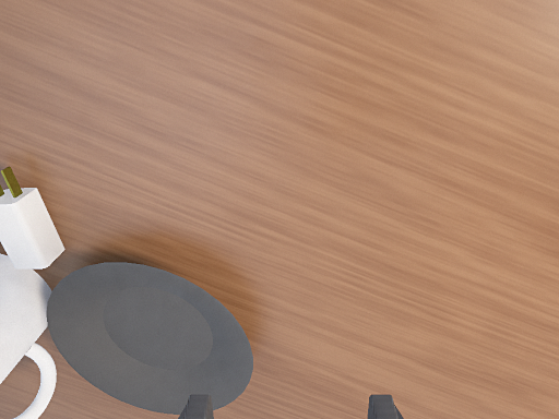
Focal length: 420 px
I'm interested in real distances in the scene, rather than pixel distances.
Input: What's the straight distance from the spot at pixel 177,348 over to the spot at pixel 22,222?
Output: approximately 13.7 centimetres
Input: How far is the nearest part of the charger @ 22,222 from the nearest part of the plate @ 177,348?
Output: approximately 1.2 centimetres
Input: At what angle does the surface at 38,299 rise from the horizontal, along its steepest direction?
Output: approximately 89 deg
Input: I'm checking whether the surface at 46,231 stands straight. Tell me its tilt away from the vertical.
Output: approximately 0 deg
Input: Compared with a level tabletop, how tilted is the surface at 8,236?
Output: approximately 0 deg
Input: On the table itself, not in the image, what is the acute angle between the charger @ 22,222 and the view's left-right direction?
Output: approximately 83 deg
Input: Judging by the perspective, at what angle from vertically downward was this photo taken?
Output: approximately 31 deg
